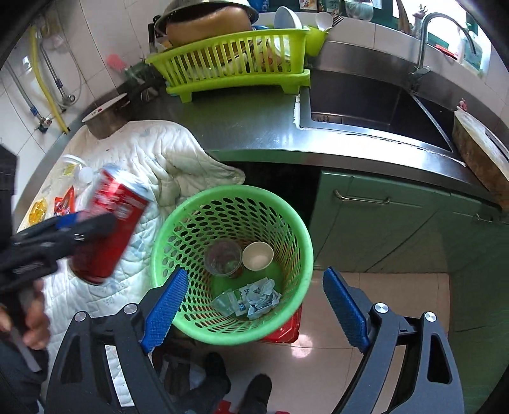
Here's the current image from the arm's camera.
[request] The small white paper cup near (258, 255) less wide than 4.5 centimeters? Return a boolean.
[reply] false
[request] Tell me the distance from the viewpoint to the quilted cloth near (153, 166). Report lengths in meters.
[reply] about 0.340 meters
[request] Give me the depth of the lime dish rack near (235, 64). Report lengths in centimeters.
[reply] about 36.4 centimeters
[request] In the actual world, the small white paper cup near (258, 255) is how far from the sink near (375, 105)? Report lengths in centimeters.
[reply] about 69.8 centimeters
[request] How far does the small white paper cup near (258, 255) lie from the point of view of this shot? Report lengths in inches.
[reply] about 16.7 inches
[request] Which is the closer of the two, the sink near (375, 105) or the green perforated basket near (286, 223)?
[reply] the green perforated basket
